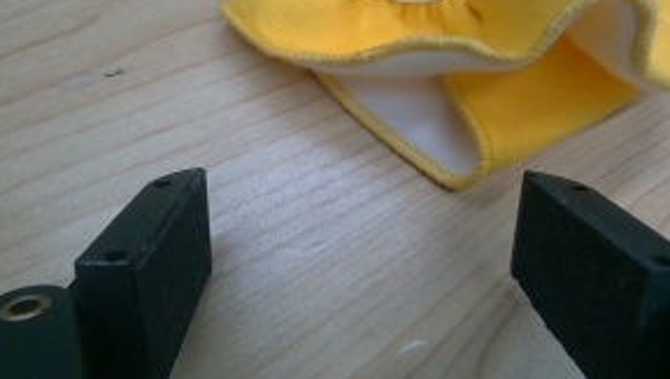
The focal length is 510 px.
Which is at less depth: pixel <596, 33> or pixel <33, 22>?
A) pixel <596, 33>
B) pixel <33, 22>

A

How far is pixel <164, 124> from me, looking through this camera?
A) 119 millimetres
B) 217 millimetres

A

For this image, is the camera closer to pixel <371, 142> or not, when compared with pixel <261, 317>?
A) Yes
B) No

B

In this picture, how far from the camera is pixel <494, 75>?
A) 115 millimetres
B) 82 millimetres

A

